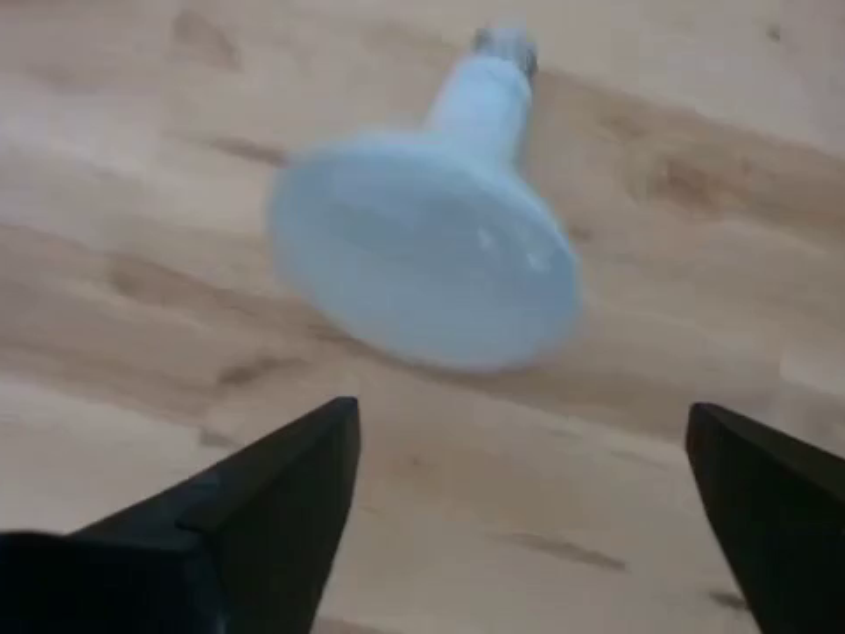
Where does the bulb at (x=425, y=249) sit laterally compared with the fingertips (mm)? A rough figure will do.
Around 23 millimeters to the left.
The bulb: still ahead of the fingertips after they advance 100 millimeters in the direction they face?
No.
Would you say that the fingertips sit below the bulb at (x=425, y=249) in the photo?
Yes.
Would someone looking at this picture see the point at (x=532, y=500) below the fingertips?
Yes.
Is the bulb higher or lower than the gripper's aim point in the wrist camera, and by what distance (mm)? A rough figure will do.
You need 22 millimeters up.
